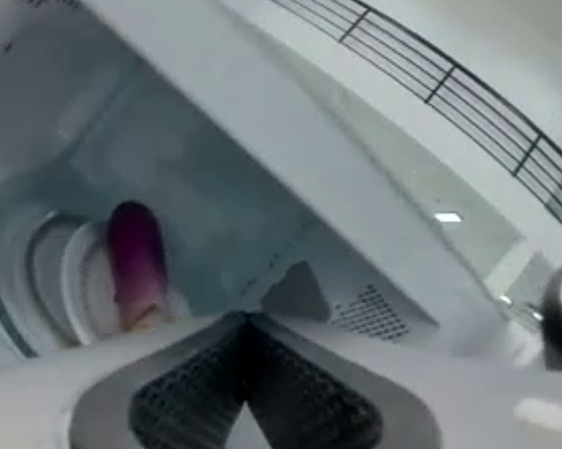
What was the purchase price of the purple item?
The price of the purple item cannot be determined from the photo.
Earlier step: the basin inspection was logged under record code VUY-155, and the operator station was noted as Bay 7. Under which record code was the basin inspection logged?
The basin inspection was logged under record code VUY-155.
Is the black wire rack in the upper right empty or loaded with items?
The visible part of the black wire rack appears to be empty.
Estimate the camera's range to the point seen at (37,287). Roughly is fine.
18 cm.
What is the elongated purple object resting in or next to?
It rests inside the pale basin, next to the white curved rims.
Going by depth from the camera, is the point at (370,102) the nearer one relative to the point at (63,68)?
No.
